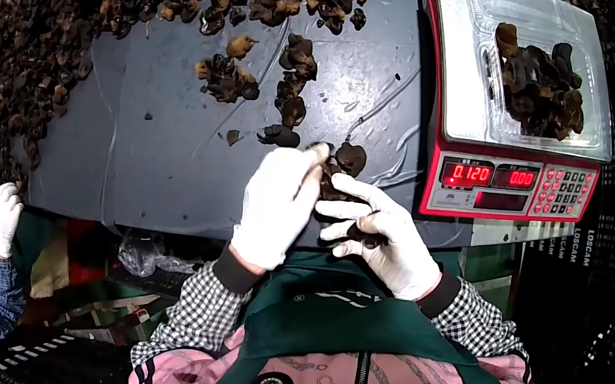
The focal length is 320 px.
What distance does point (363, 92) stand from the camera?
1.373 feet

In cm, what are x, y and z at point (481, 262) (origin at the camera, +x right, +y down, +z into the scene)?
(71.4, 30.2, 113.3)

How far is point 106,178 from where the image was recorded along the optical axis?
449 millimetres

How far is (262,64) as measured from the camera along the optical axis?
0.426 m

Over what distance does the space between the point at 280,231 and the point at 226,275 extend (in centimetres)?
8.0

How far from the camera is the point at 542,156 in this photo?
1.049ft

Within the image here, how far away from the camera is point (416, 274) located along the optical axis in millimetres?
324

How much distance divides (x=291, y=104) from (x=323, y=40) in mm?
112

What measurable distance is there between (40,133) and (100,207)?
0.713ft

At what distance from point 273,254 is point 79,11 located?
21.30 inches

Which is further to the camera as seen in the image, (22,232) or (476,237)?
(22,232)

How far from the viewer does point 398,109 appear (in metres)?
0.415

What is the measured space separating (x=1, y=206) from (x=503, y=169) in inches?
33.36

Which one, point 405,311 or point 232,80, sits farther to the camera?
point 232,80

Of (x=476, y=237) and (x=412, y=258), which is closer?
(x=412, y=258)

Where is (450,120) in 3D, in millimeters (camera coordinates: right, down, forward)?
(157, -69, 312)

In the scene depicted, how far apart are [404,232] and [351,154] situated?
0.130m

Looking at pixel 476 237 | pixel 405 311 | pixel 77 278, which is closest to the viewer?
pixel 405 311

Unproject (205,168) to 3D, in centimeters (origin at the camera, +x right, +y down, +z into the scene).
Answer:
(-14.5, -3.2, 43.9)

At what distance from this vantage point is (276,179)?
1.116 ft

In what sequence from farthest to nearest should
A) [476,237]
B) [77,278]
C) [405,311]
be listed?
1. [77,278]
2. [476,237]
3. [405,311]

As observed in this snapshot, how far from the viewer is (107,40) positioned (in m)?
0.444

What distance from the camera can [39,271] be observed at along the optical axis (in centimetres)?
68.8
